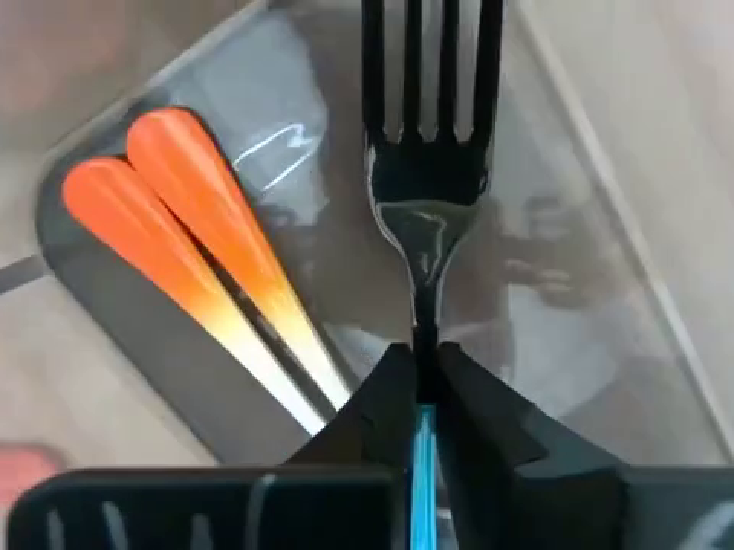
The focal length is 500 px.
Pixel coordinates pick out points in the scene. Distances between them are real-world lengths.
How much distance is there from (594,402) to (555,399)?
11 mm

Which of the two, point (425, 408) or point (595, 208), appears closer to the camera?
point (425, 408)

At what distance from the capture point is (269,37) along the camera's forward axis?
0.352 feet

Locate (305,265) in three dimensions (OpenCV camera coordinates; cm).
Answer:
(-1.5, -0.2, 12.2)

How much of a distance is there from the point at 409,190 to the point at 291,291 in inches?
1.52

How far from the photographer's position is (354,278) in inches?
4.86

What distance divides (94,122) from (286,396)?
79 millimetres

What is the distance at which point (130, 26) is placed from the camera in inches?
4.20

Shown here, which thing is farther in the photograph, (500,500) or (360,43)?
(360,43)

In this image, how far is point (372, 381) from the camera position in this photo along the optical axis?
0.085 metres

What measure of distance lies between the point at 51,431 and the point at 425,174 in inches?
4.79

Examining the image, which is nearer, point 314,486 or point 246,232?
point 314,486

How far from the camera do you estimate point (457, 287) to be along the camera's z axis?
0.125m

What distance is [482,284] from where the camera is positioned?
0.409 feet

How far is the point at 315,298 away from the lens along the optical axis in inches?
4.89

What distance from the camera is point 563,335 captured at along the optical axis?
0.129m

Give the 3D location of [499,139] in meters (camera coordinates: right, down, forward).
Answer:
(0.031, -0.031, 0.114)

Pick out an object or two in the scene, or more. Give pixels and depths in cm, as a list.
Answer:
- blue-handled fork [424,170]: 10.1 cm
